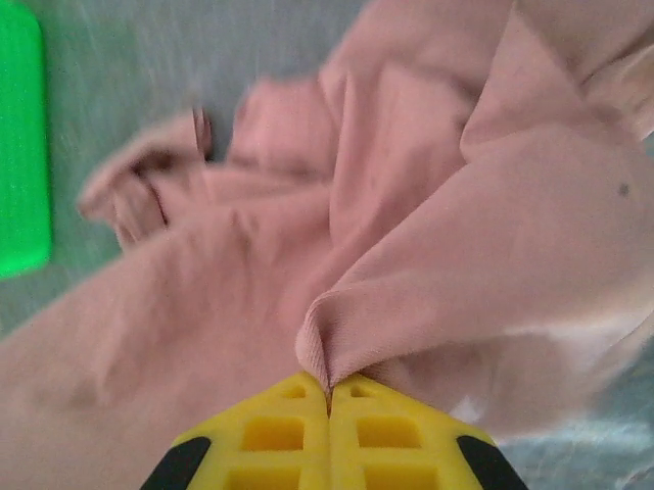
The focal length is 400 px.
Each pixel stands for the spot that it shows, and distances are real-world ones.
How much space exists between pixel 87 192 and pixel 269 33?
0.195m

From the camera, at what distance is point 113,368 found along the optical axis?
277 mm

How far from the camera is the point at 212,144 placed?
34.0cm

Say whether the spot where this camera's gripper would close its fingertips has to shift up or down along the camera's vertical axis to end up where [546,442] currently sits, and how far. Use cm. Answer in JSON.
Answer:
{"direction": "down", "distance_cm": 7.8}

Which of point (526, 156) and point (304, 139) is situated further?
point (304, 139)

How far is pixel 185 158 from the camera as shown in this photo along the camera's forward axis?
0.331 meters

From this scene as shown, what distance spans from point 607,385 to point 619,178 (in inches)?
4.38

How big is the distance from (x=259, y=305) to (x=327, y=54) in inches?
7.14

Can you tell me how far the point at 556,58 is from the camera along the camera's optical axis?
0.592 feet

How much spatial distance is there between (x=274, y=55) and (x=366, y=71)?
0.098m

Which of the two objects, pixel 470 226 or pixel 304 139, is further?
pixel 304 139

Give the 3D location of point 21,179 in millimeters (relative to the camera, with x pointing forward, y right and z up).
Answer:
(456, -357, 72)

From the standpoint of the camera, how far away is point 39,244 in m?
0.482

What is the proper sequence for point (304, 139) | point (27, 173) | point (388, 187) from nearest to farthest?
point (388, 187) → point (304, 139) → point (27, 173)

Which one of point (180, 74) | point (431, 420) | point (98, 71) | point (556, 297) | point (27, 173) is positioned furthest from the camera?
point (27, 173)

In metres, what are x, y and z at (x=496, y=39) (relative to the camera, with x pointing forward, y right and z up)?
(0.211, 0.088, 0.108)

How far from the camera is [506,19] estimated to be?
20.8 centimetres

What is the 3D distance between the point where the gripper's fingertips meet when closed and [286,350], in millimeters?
189

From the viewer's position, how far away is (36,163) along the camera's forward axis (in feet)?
1.547

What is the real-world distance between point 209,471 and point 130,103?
42.5 centimetres

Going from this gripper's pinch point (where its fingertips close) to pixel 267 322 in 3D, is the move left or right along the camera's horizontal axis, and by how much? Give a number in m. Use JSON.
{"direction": "left", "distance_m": 0.045}

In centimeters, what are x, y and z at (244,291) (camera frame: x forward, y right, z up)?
(27.9, -6.0, -3.5)

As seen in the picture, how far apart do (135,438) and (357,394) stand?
0.262 meters

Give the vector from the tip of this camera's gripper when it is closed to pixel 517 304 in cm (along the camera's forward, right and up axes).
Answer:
(4.1, 6.3, 1.4)

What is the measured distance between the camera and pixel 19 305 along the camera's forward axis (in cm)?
57.3

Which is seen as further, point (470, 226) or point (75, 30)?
point (75, 30)

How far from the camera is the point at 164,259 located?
0.271 metres
